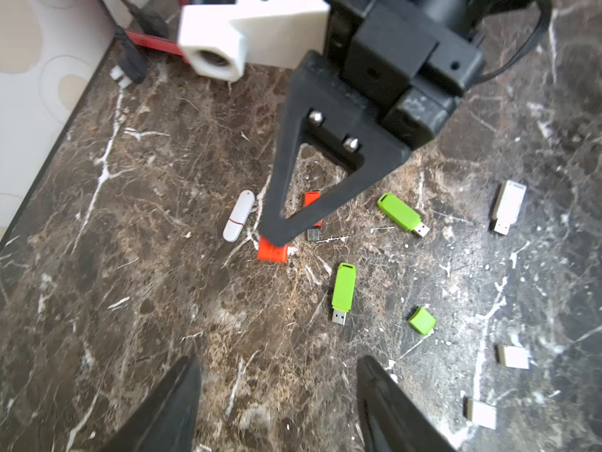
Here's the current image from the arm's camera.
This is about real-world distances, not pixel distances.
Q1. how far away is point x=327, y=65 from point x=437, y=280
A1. 223 mm

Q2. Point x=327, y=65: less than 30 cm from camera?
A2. yes

